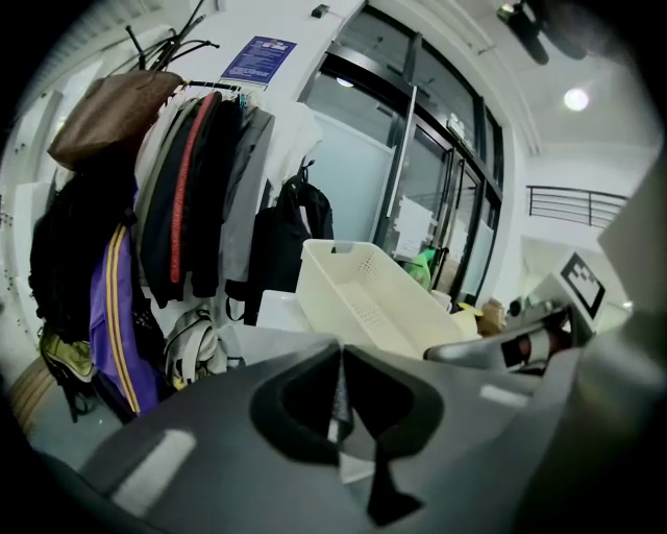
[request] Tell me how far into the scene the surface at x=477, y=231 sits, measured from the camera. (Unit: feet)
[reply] 6.1 ft
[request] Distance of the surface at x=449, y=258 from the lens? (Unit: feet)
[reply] 6.0 ft
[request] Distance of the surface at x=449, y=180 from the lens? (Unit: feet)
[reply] 4.9 ft
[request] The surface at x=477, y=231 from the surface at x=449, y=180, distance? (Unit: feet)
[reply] 3.2 ft
